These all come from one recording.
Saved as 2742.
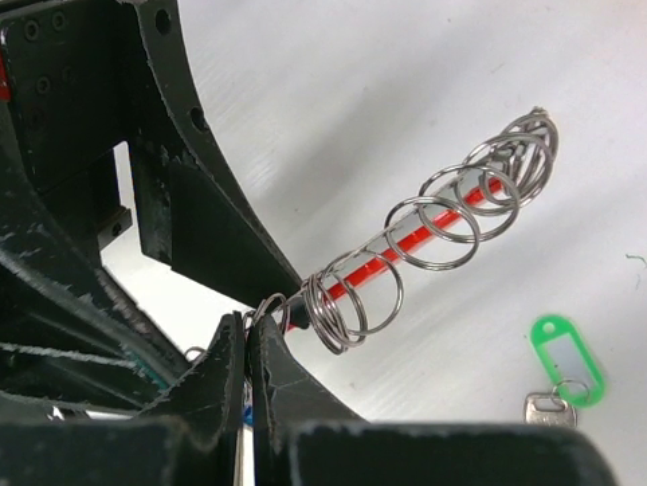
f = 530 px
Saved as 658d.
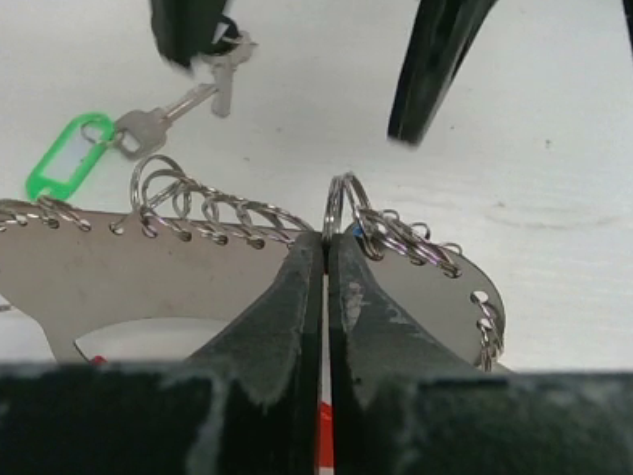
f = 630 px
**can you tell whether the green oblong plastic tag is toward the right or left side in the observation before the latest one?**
Right.

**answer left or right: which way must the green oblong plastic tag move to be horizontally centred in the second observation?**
Right.

